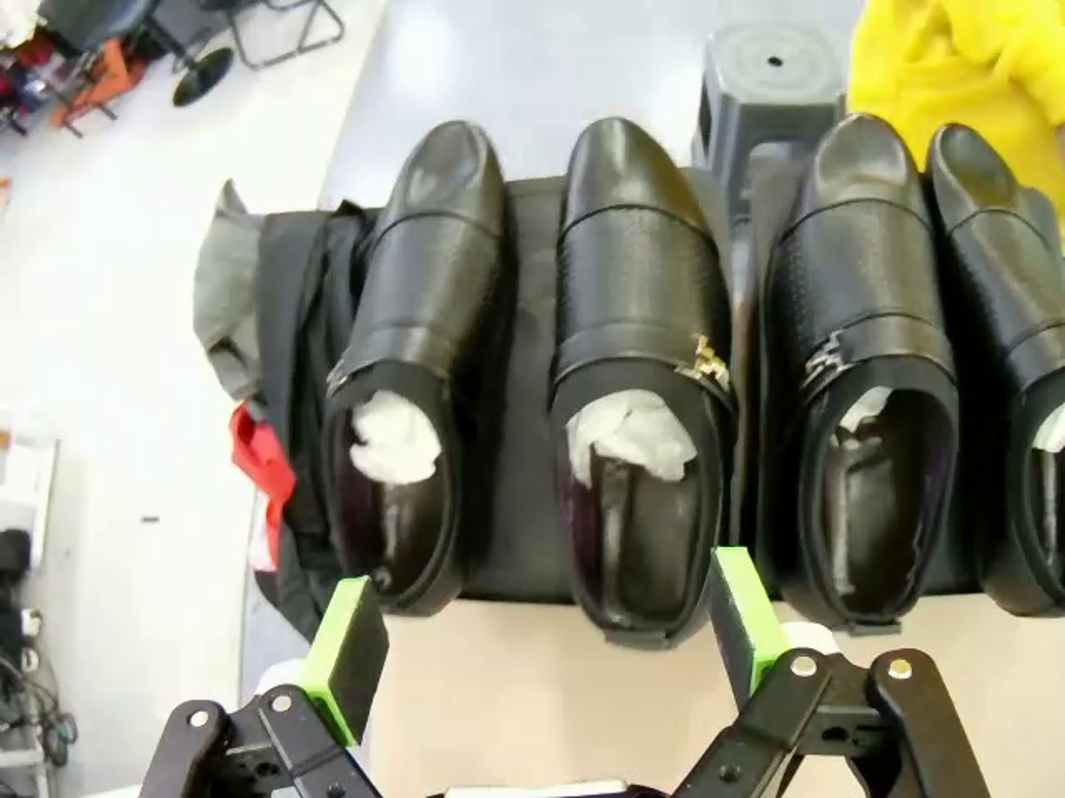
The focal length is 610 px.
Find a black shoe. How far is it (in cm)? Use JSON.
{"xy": [641, 283], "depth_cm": 24.7}
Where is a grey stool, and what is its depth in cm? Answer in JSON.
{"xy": [771, 78], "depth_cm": 101.5}
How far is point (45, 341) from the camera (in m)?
1.941
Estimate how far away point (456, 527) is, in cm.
27.3
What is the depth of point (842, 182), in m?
0.272
